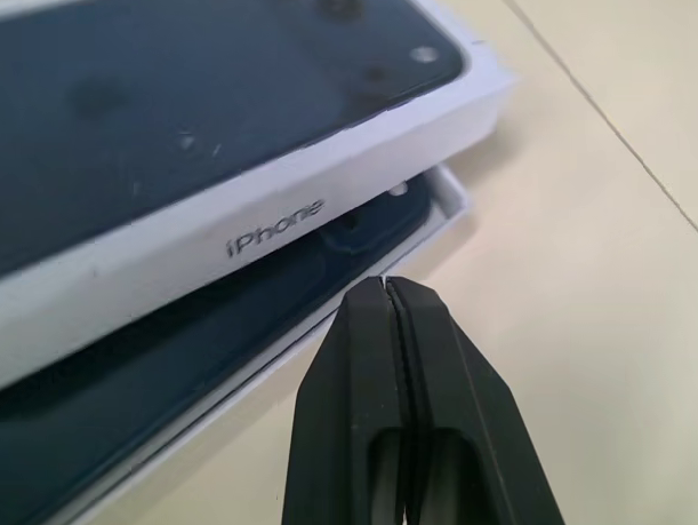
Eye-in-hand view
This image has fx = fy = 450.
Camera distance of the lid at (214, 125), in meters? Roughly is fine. 0.10 meters.
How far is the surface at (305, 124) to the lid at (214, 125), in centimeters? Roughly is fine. 2 centimeters.
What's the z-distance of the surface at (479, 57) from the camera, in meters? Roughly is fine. 0.14 meters.
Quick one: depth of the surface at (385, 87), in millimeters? 124 millimeters.
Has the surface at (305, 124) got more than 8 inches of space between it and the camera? No.
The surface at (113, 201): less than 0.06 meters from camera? No.
